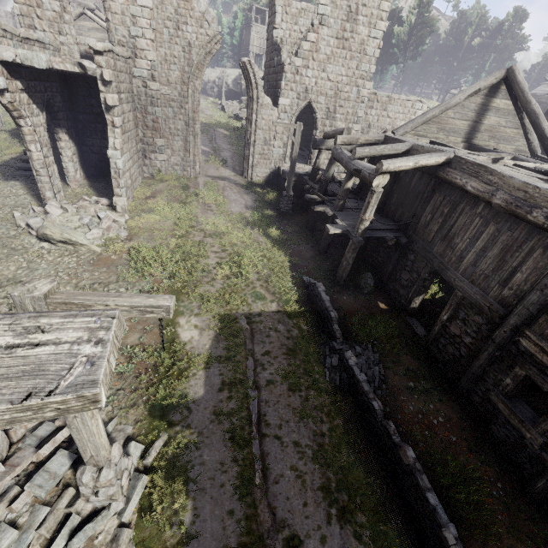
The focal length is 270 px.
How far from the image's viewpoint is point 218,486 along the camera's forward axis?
5.52 metres

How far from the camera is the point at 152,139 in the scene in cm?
1658

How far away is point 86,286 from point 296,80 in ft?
54.2

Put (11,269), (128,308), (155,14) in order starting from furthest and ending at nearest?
(155,14) > (11,269) > (128,308)

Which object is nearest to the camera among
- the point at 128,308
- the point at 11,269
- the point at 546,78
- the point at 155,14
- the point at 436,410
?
the point at 128,308

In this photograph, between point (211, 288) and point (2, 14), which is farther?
point (2, 14)

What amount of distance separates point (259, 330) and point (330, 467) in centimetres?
418

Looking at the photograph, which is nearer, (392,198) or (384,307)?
(384,307)

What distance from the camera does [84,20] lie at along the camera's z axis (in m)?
21.3

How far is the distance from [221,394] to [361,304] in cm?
650

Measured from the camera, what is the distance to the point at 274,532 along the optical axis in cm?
512

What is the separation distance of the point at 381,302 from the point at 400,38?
50.9m

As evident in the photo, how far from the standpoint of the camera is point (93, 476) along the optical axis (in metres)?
4.53

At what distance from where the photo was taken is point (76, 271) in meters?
10.0

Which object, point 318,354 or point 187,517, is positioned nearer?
point 187,517

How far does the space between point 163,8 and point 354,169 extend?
13386mm

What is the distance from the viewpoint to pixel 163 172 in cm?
1769

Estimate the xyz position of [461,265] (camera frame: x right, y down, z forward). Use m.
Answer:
(5.77, -0.25, 8.41)

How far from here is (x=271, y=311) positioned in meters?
9.71

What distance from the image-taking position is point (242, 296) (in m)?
10.1

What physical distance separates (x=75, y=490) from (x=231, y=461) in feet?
9.29

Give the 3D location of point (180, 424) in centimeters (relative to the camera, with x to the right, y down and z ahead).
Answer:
(-218, 349, 637)

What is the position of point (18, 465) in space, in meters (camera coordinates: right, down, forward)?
(-4.61, 3.45, 4.95)
